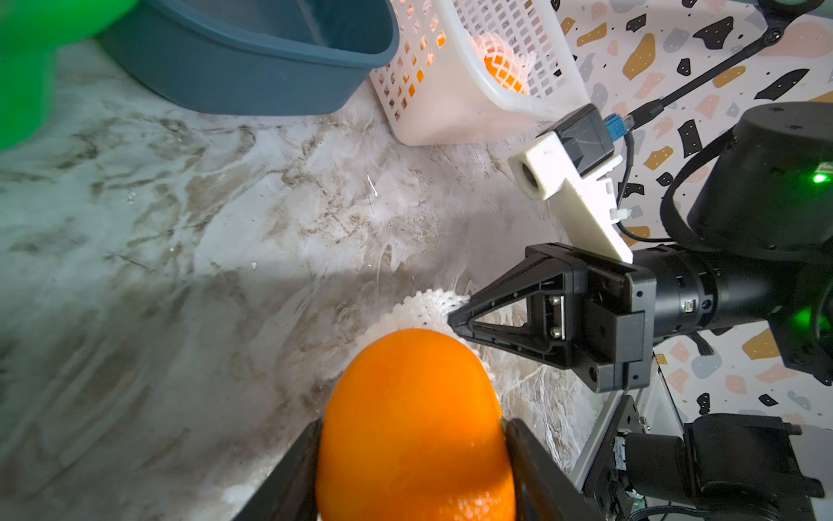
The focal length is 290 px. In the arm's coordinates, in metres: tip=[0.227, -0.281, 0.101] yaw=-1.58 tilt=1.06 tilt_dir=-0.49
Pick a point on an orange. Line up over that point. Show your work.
Orange: pixel (414, 392)
Spot straight below the gripper: (412, 436)
Gap right in the image ≈ -0.011 m
Gap up in the image ≈ 0.012 m
Image right, in the arm's axes = (cos(yaw), sin(yaw)) = (cos(-1.58), sin(-1.58)) = (-0.009, -1.000)
Image up, in the arm's axes = (-sin(yaw), cos(yaw)) = (1.000, -0.009)
Move = gap right · image right + gap up · image up = -0.011 · (-0.009, -1.000) + 0.012 · (1.000, -0.009) = (0.012, 0.011) m
New position = tip + move = (0.227, -0.281) + (0.012, 0.011) = (0.239, -0.270) m
Length of the move = √(0.012² + 0.011²) = 0.016 m
Already lined up (within 0.02 m)? 0.016 < 0.02, so yes
